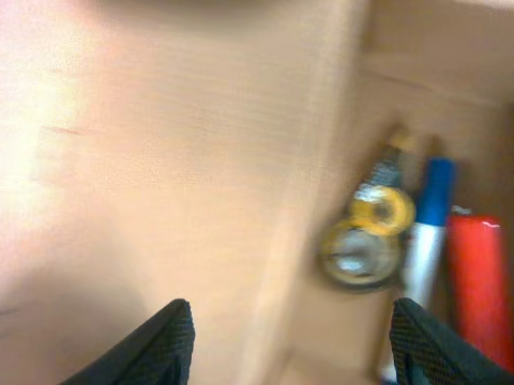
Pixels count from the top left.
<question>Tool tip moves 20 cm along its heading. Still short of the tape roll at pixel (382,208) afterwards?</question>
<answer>Nope</answer>
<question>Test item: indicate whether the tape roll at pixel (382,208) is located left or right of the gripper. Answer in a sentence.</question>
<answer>Pretty sure it's right.</answer>
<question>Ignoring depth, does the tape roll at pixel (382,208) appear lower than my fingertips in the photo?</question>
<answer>Nope.</answer>
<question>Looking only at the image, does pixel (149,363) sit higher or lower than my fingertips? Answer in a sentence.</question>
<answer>In the image, pixel (149,363) appears lower than the fingertips.</answer>
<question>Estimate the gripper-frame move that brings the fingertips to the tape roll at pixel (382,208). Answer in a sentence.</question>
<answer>Shift 5.1 cm right, 2.4 cm down and 10.7 cm forward.</answer>
